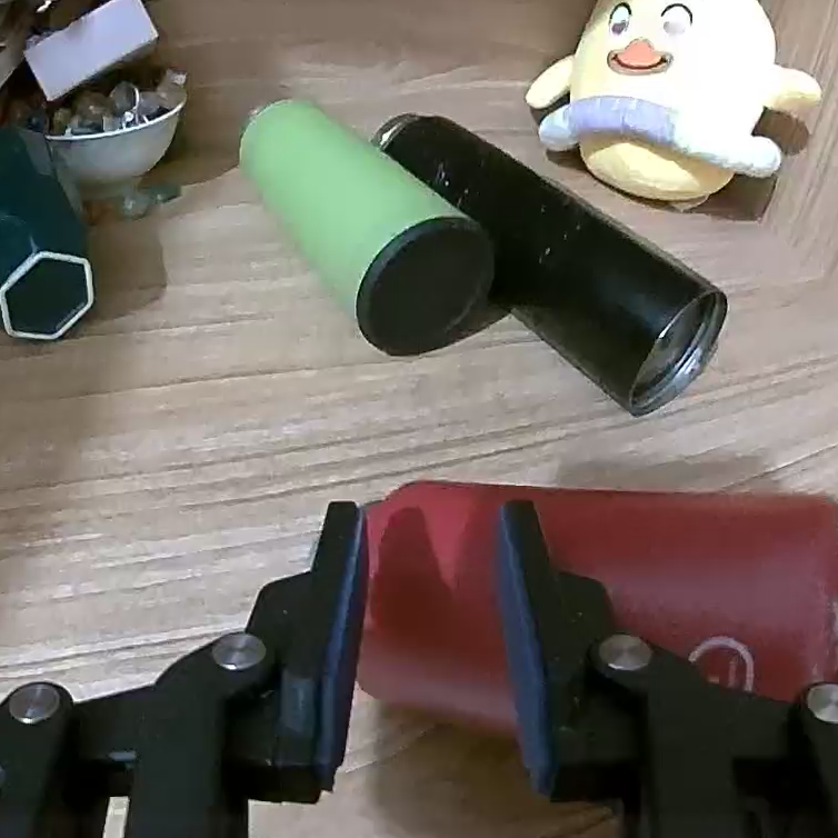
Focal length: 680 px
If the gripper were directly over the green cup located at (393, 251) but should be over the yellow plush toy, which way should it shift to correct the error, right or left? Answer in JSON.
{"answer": "right"}
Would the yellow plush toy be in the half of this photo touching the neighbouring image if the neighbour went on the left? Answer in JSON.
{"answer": "no"}
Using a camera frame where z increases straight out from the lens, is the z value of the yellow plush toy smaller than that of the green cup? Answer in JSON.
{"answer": "no"}
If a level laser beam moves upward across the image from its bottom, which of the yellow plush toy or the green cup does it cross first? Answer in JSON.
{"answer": "the green cup"}
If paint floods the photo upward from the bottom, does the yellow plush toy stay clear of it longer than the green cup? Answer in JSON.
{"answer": "yes"}
